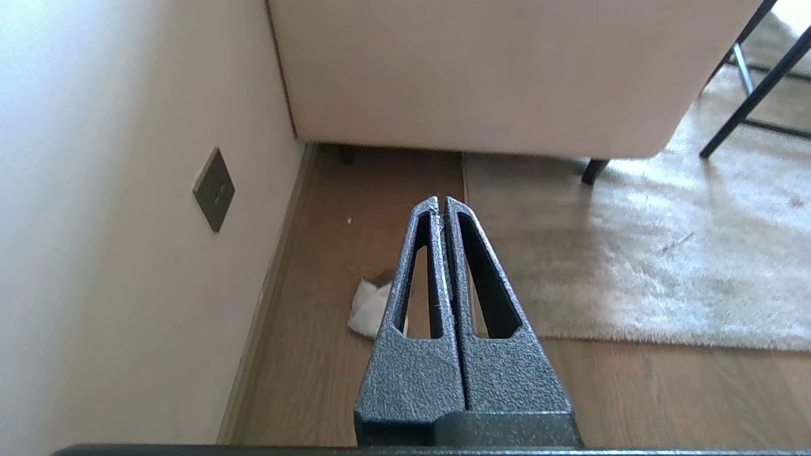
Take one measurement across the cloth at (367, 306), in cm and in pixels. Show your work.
Real span ≈ 10.1 cm
Edges: (360, 334), (374, 283)
Apparent span = √((374 - 360)² + (334 - 283)²) = 53 px
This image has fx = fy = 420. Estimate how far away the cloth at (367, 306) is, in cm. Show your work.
Depth = focal length · real span / apparent span = 420 · 10.1 / 53 = 80.0 cm
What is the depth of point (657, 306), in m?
0.877
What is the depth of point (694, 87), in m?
0.805
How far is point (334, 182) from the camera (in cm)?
107.4
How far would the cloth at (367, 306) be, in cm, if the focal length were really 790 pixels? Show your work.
Depth = focal length · real span / apparent span = 790 · 10.1 / 53 = 150.5 cm
